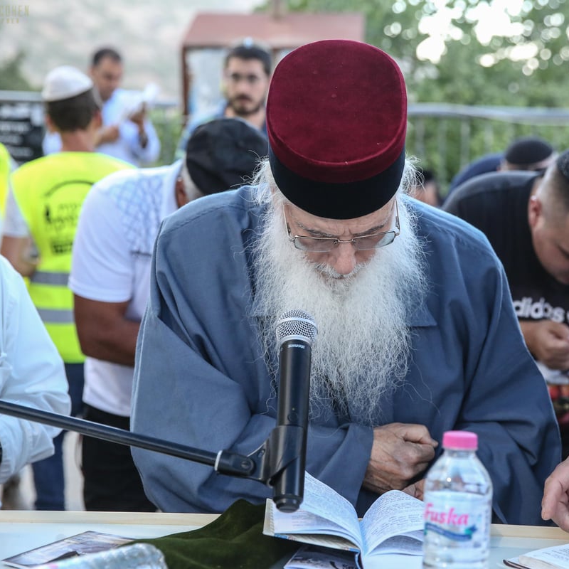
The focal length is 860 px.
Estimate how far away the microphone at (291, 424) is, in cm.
156.6
